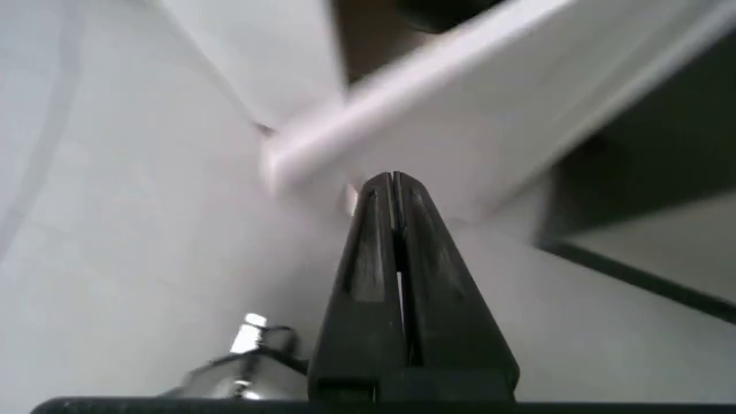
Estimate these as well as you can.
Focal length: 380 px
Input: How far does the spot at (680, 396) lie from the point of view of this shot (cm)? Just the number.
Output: 78.3
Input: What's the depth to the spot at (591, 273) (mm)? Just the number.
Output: 835
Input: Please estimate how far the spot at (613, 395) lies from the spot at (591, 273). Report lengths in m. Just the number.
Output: 0.258
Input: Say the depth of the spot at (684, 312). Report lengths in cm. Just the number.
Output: 80.8
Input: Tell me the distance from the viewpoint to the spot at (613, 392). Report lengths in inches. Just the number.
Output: 30.9
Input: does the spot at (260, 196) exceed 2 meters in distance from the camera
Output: No.
